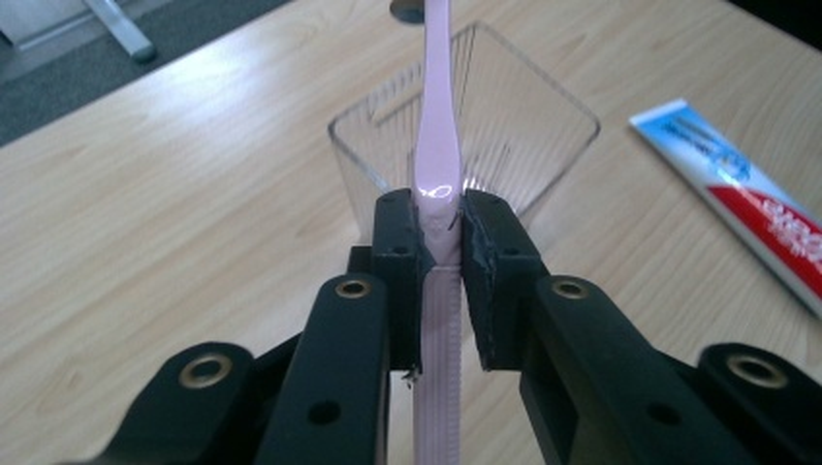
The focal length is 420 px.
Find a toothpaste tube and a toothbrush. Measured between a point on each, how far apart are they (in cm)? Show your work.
Toothpaste tube: at (774, 225), depth ~ 28.0 cm
Toothbrush: at (437, 163), depth ~ 10.1 cm
Gap in the image plane ~ 23.8 cm
Depth gap = 28.0 - 10.1 = 17.9 cm
Total distance = sqrt(gap in the image plane**2 + depth gap**2) = sqrt(23.8**2 + 17.9**2) = 29.8 cm
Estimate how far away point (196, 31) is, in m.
1.25
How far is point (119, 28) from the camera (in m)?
1.20
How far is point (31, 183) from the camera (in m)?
0.31
